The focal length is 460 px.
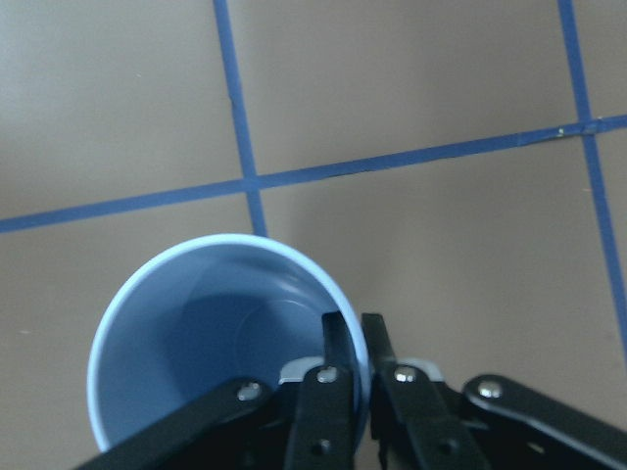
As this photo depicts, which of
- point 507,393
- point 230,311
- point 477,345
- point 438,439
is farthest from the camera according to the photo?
point 477,345

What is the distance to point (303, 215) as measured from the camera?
1.071 feet

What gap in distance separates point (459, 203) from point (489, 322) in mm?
87

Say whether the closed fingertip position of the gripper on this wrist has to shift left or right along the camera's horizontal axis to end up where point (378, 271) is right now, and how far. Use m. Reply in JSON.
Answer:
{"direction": "right", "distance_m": 0.029}

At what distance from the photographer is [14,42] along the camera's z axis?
33.2 centimetres

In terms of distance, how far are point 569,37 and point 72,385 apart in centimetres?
43.4

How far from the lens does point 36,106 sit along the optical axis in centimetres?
33.0

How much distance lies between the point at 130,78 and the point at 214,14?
0.076 m

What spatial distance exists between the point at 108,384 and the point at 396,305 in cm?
21.4

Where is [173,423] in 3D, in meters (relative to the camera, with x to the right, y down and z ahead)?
(-0.031, 0.040, 0.096)

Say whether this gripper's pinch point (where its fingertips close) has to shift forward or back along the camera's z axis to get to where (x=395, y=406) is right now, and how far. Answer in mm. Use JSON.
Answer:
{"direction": "back", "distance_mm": 60}

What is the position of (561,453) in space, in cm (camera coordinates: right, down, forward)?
(4.7, 4.3, 8.9)

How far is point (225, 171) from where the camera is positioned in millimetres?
327

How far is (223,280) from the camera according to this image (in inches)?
7.34

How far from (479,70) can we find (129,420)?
30.7 centimetres

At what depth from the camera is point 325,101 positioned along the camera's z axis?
0.328 m

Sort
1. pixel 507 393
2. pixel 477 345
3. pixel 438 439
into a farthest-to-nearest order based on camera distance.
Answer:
pixel 477 345 > pixel 507 393 > pixel 438 439

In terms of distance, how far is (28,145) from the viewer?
1.082 ft

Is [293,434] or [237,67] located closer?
[293,434]

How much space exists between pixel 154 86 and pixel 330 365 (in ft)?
0.921

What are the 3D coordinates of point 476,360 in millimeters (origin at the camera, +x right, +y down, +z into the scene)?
(109, 89, 321)

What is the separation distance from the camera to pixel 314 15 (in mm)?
330

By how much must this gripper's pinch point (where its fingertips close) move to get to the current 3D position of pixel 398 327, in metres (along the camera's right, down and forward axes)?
(0.043, 0.028, 0.164)

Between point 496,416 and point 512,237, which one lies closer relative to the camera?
point 496,416

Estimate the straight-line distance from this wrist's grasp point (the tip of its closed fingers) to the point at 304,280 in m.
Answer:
0.039

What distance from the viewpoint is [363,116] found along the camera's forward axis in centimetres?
32.8

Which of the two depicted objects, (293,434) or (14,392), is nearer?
(293,434)
